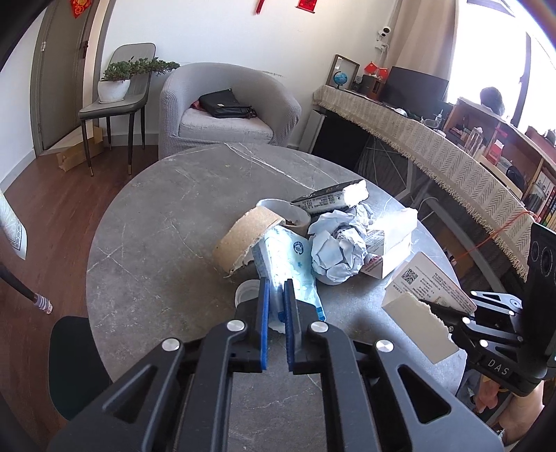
Q: Say which is nearer to the lens: pixel column 404, row 238 or the grey armchair at column 226, row 104.
A: Pixel column 404, row 238
Q: Distance of the round grey table at column 156, row 226 from the lens?
A: Roughly 17.6 cm
Q: Along the optical axis, what's the offset from the paper cup at column 288, row 212 to pixel column 312, row 75?
A: Roughly 109.9 cm
Q: At what distance from the camera does the carton at column 427, row 292 appear?
A: Roughly 12.8 cm
Q: Distance of the blue-and-white tissue pack at column 292, row 257 from the lens?
A: Roughly 14.7 cm
Q: How far does the camera sit from the cardboard tape core at column 243, row 239?
A: Roughly 13.7 cm
Q: Need to know how much deeper pixel column 430, row 185 is than pixel column 324, row 200.
A: Roughly 72.9 cm
Q: From the camera, how far is pixel column 402, row 170?
A: Roughly 127.6 cm
